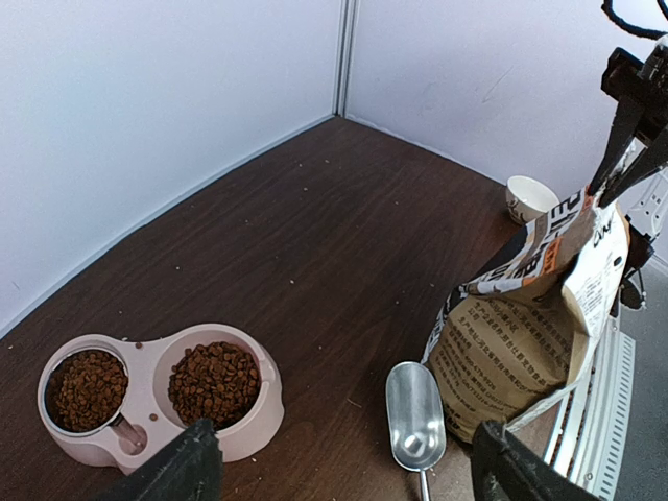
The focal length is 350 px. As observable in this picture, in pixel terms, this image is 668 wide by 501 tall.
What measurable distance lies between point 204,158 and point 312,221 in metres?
0.266

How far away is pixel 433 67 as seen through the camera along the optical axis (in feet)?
2.408

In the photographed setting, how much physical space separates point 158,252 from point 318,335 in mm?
297

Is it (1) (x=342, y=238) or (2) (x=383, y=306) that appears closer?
(2) (x=383, y=306)

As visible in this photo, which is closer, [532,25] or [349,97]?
[532,25]

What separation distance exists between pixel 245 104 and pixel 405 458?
0.680 metres

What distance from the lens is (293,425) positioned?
35.9 centimetres

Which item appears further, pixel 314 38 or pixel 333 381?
pixel 314 38

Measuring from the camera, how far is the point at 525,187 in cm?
65.4

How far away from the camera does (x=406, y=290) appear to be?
50.5cm

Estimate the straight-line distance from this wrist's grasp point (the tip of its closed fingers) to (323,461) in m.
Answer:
0.289

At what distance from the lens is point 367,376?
408mm

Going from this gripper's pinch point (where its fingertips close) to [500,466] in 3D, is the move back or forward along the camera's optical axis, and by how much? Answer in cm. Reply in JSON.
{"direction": "back", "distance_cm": 2.0}

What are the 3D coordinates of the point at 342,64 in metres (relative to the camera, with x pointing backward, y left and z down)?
(-0.839, 0.002, -0.527)

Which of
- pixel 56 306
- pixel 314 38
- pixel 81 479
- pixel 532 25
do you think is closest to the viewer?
pixel 81 479

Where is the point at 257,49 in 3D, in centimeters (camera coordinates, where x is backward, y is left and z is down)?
(-60.6, 17.4, -42.6)

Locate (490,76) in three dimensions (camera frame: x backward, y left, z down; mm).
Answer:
(-671, -330, -416)

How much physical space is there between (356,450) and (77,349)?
1.158ft

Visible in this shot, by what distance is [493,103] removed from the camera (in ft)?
2.315

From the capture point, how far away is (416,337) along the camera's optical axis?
1.481 ft

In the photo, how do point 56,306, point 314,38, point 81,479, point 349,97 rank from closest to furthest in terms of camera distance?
point 81,479
point 56,306
point 314,38
point 349,97

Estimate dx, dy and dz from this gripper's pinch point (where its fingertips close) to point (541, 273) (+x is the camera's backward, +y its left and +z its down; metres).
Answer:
(-0.122, -0.134, -0.044)

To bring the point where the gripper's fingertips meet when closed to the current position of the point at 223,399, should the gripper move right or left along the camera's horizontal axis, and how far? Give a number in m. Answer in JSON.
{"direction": "left", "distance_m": 0.128}

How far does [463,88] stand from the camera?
0.724 metres

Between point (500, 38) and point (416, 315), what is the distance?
0.619 metres

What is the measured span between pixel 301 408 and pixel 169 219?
1.321 ft

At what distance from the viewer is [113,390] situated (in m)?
0.303
